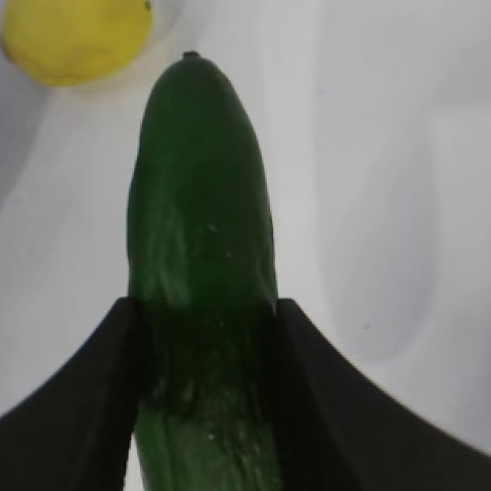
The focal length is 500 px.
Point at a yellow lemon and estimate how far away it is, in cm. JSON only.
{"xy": [74, 35], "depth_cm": 23.9}
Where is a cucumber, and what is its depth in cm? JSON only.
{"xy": [202, 193], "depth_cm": 10.5}
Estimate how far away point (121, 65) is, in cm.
25.1
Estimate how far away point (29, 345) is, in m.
0.277
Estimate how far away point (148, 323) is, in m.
0.107
